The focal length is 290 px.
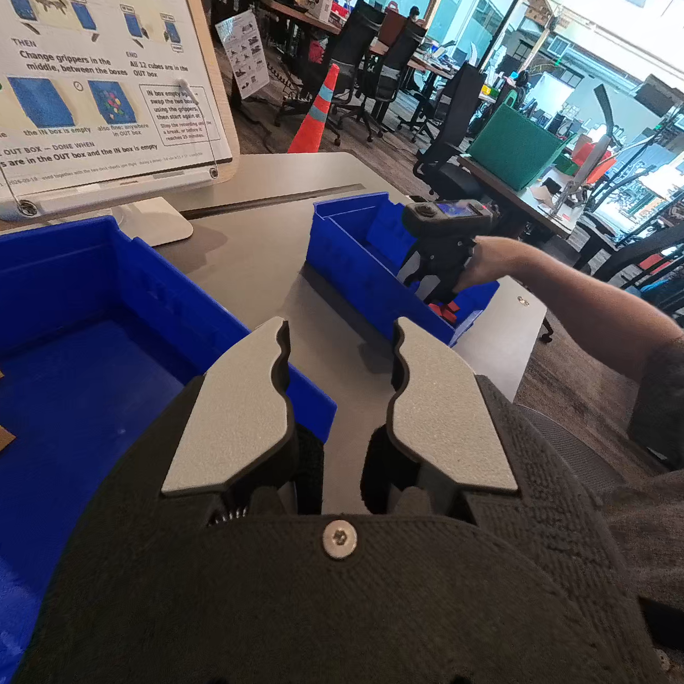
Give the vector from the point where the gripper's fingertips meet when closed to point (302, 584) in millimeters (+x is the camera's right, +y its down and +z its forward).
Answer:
(-5, 47, -99)

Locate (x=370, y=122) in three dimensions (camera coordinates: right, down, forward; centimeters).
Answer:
(38.1, -296.1, 386.3)

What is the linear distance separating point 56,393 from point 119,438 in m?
0.070

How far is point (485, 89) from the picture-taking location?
4087 millimetres

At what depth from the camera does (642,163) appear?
406.5 centimetres

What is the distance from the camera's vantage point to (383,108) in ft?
12.825

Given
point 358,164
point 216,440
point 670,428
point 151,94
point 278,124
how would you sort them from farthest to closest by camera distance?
point 278,124, point 358,164, point 670,428, point 151,94, point 216,440

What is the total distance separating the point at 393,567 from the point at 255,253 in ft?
1.599

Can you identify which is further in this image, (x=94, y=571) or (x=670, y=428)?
(x=670, y=428)

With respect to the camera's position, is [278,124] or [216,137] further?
[278,124]

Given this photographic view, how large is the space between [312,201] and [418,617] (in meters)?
0.705

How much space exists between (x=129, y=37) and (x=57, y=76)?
0.281 feet

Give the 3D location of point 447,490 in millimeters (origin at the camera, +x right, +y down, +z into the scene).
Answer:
(23, 32, 62)

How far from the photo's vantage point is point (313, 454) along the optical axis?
23.1cm

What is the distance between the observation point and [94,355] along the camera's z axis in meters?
0.289

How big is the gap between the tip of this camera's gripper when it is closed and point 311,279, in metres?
0.360

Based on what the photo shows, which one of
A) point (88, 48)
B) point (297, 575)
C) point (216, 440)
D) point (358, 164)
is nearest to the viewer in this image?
point (297, 575)

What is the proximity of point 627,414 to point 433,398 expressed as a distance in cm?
276.5

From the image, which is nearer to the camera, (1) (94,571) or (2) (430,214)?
(1) (94,571)

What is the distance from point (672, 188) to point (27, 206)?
6.448 m

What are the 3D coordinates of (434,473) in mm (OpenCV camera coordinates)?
(21, 29, 64)

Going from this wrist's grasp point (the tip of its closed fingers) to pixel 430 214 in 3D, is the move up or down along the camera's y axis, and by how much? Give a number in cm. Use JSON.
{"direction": "up", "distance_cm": 13.5}

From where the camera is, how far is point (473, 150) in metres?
1.692

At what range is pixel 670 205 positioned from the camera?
393.2 centimetres

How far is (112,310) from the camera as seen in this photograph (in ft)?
1.065

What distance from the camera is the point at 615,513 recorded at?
287 millimetres

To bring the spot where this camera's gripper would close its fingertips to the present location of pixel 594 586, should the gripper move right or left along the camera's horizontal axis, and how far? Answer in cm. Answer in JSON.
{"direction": "right", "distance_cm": 4.2}
